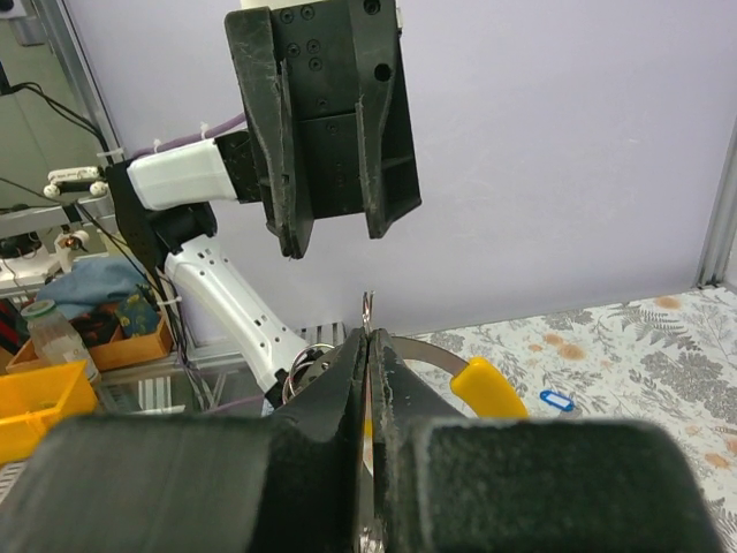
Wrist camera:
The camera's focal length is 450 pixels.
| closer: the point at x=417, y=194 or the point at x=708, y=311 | the point at x=417, y=194 |
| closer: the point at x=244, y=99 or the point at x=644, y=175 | the point at x=244, y=99 |
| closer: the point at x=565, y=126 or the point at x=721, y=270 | the point at x=565, y=126 |
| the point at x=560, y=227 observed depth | 81.2 centimeters |
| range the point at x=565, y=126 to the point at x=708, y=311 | 40.0 centimeters |
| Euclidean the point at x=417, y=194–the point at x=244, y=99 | 9.3 centimeters |
